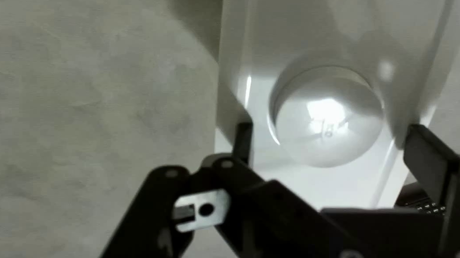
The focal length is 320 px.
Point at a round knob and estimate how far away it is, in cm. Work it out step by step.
Pixel: (328, 107)
Edges: (275, 126), (381, 106)
Span in the image = sqrt((381 - 275)**2 + (126 - 106)**2) = 108 px
Real span ~ 5.1 cm
Depth = focal length * real span / span in the image = 320 * 5.1 / 108 = 15.1 cm
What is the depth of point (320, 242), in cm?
7.3
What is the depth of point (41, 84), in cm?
31.6
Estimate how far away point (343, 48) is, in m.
0.155
